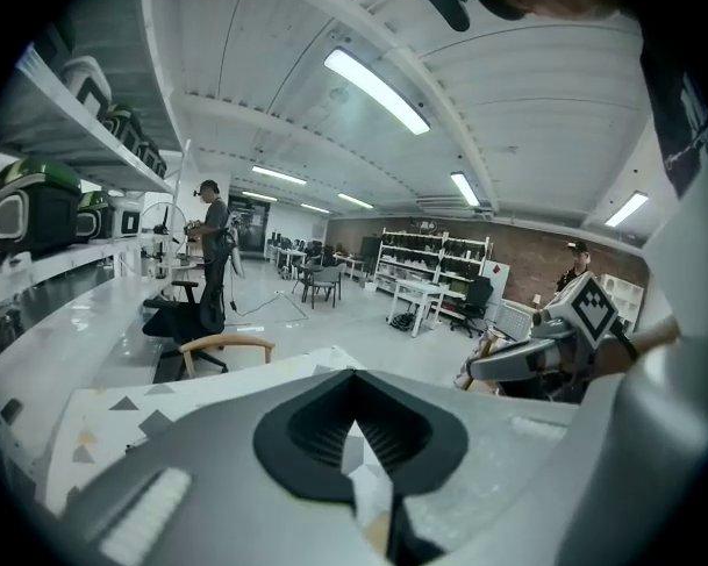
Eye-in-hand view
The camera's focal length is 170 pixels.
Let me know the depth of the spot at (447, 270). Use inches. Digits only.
152
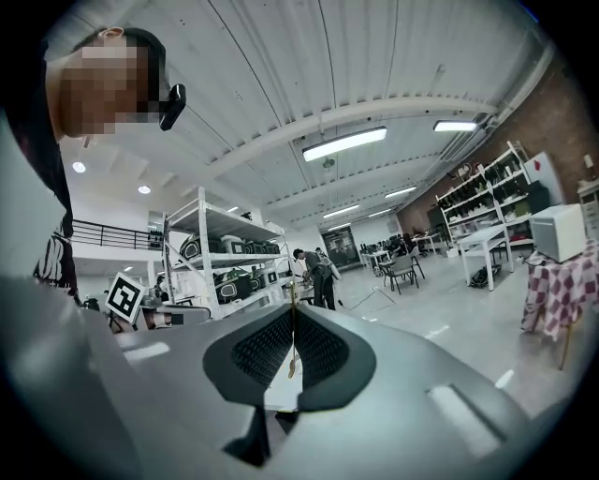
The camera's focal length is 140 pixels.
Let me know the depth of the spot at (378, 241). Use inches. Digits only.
190
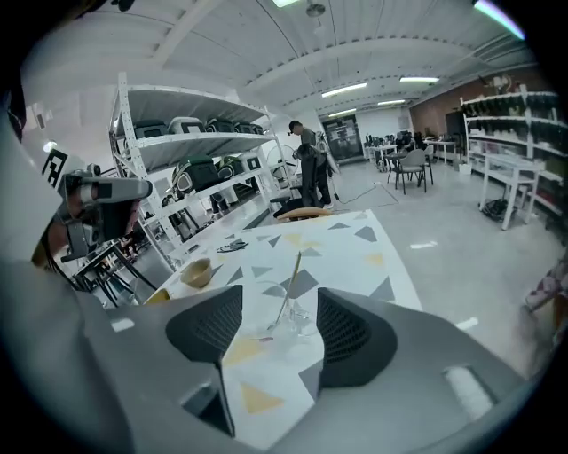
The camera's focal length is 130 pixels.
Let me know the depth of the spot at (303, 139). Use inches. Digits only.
75
